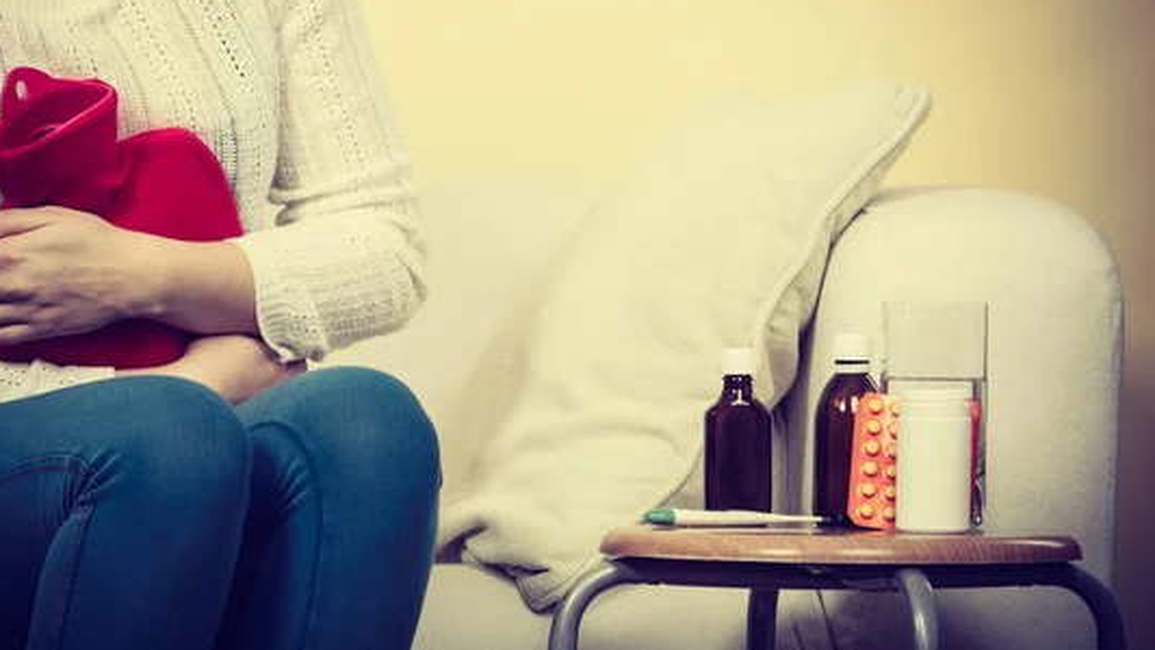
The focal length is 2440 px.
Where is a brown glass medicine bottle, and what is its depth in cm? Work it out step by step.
Location: (839, 425)
Endpoints: (826, 518), (854, 334)
Apparent size = sqrt((854 - 826)**2 + (518 - 334)**2) = 186 px
Real size ~ 12.2 cm
Distance = focal length * real size / apparent size = 2440 * 12.2 / 186 = 160.0 cm
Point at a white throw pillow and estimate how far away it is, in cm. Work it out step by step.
Location: (666, 317)
Endpoints: (479, 560), (861, 83)
Apparent size = sqrt((861 - 479)**2 + (560 - 83)**2) = 611 px
Real size ~ 45.3 cm
Distance = focal length * real size / apparent size = 2440 * 45.3 / 611 = 180.9 cm
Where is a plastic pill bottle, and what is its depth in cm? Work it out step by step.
Location: (935, 462)
Endpoints: (932, 531), (935, 388)
Apparent size = sqrt((935 - 932)**2 + (531 - 388)**2) = 143 px
Real size ~ 8.9 cm
Distance = focal length * real size / apparent size = 2440 * 8.9 / 143 = 151.9 cm
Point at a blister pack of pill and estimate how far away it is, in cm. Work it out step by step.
Location: (874, 464)
Endpoints: (872, 527), (876, 395)
Apparent size = sqrt((876 - 872)**2 + (527 - 395)**2) = 132 px
Real size ~ 8.4 cm
Distance = focal length * real size / apparent size = 2440 * 8.4 / 132 = 155.3 cm
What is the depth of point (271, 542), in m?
1.36
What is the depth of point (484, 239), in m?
2.09
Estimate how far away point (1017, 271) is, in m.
1.67
